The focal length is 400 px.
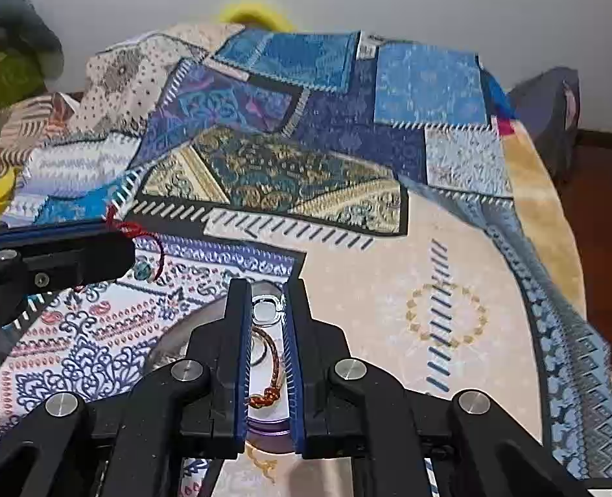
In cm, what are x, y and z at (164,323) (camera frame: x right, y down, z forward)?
(-9.5, 5.4, 26.2)

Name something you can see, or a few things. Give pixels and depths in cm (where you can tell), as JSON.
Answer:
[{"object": "patchwork bedspread", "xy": [337, 181], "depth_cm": 35.4}, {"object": "purple heart-shaped jewelry box", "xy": [269, 427]}, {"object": "bracelet", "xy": [142, 242]}, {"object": "small silver ring", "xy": [267, 308]}]

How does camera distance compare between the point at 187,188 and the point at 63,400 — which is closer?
the point at 63,400

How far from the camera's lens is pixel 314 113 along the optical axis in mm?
611

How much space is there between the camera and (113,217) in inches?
12.93

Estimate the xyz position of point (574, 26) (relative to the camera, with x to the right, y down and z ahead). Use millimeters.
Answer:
(1036, -760, 1071)

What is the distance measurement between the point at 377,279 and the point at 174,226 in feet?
0.556

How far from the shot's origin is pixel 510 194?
0.486m

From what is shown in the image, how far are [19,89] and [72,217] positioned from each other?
150.8 centimetres

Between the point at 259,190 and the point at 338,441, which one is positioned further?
the point at 259,190

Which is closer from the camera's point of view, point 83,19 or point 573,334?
point 573,334

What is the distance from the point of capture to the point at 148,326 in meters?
0.261

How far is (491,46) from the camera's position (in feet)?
3.960

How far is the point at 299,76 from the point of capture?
26.58 inches

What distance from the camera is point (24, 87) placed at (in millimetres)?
1308

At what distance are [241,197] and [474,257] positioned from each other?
19.5cm

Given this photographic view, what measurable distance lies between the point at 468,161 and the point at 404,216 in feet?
0.894

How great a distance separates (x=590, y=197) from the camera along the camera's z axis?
1.202 metres
